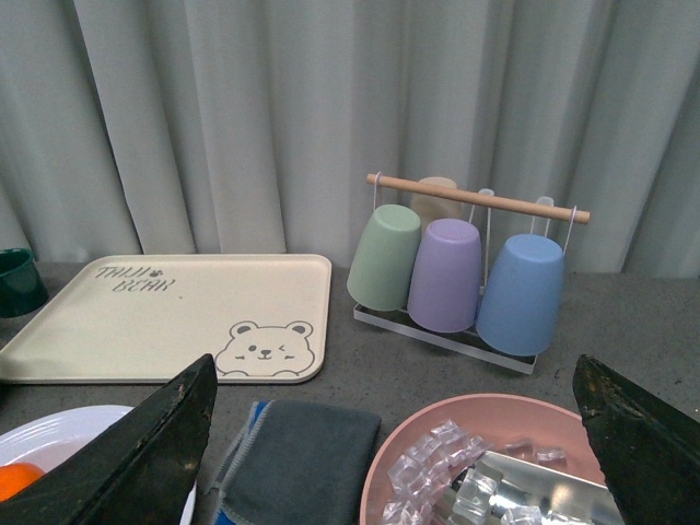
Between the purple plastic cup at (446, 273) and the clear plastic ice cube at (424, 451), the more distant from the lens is the purple plastic cup.
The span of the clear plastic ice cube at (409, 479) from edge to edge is 28 mm.
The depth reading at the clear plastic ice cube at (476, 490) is 285 mm.
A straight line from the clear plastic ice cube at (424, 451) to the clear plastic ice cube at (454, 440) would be 24 mm long.
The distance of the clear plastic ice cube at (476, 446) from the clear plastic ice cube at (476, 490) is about 33 mm.
